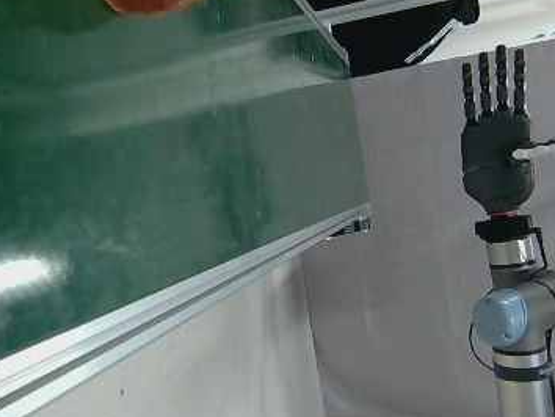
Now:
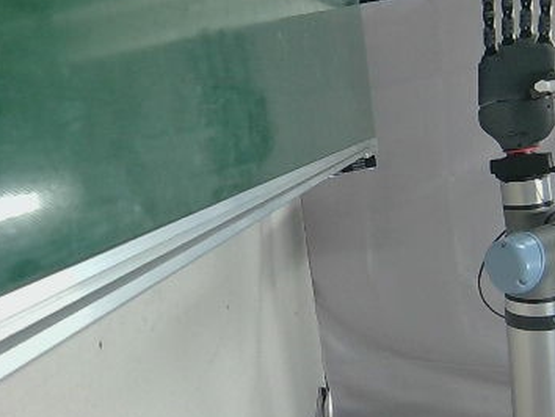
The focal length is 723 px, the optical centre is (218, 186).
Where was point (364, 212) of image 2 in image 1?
[361, 272]
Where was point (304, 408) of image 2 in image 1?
out of view
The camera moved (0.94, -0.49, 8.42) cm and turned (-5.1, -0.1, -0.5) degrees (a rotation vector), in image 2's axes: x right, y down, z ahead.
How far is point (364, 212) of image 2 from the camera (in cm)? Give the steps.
In image 1: (361, 272)
Lens distortion: small
Without the rotation = (361, 272) rotated by (5.1, 0.1, 0.5) degrees = (361, 209)
Shift in x = 361 - 364 = -3 px, too small to triangulate
Estimated depth ~ 149.2 cm
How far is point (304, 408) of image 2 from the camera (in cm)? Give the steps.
In image 1: out of view, so can't triangulate
Estimated depth ~ 134.8 cm
